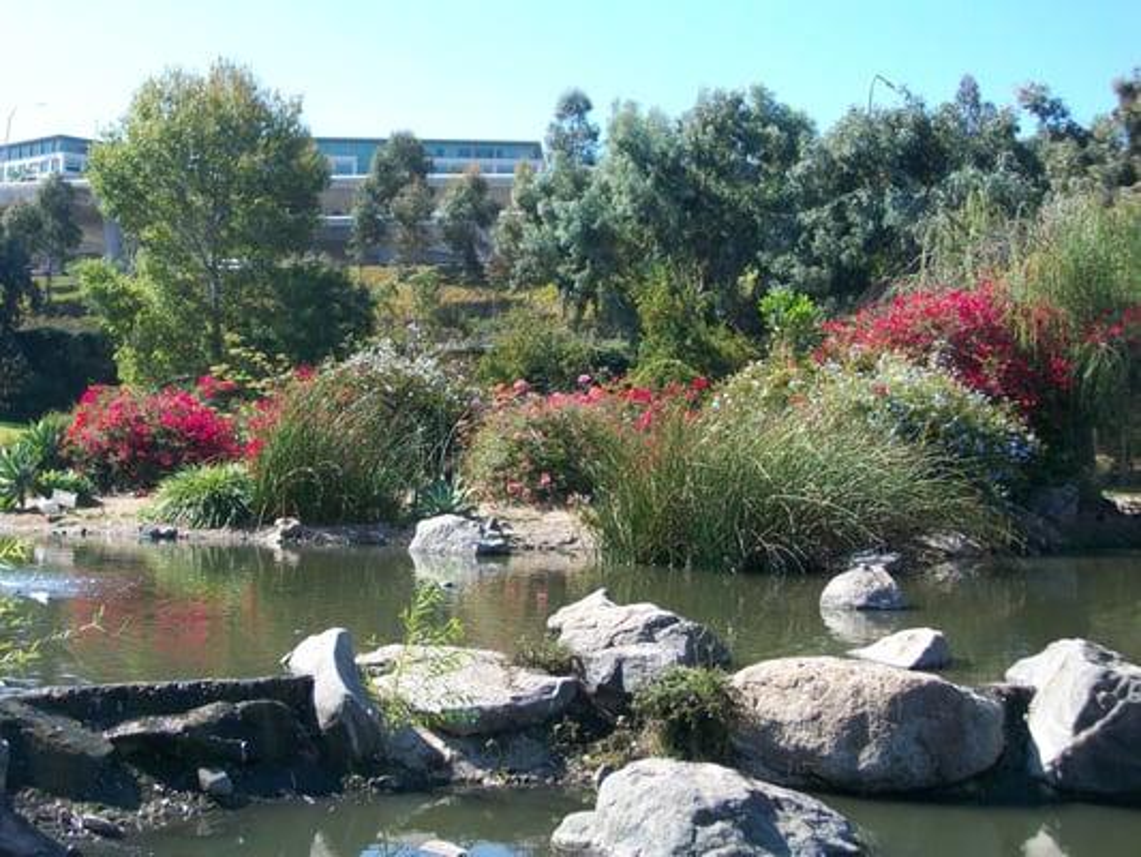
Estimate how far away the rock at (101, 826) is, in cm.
609.8
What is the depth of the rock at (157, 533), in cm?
1546.9
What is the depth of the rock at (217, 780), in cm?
657.8
